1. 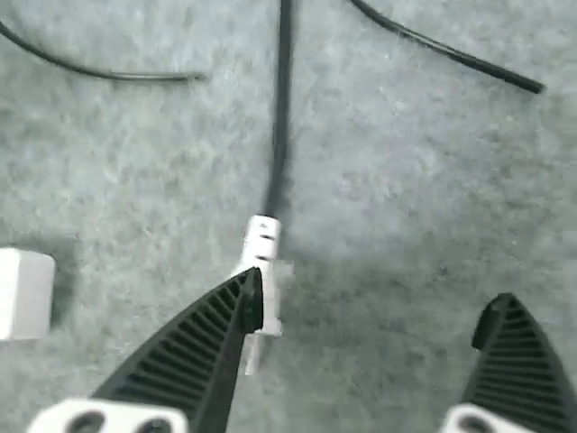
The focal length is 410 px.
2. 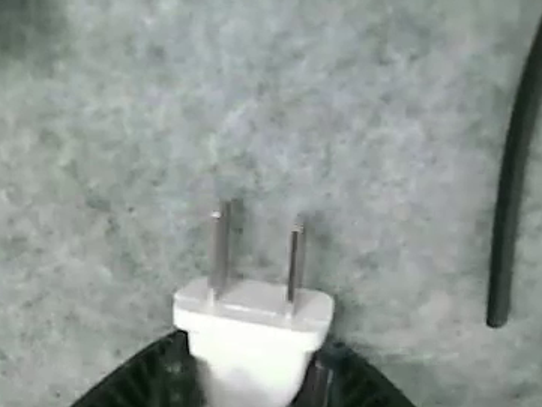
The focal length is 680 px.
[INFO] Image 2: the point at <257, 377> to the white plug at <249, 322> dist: 10 millimeters
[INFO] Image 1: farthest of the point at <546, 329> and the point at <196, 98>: the point at <196, 98>
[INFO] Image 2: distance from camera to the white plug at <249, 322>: 112 millimeters
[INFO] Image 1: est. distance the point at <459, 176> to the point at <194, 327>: 111 millimeters
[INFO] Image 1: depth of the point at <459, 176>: 154 millimeters
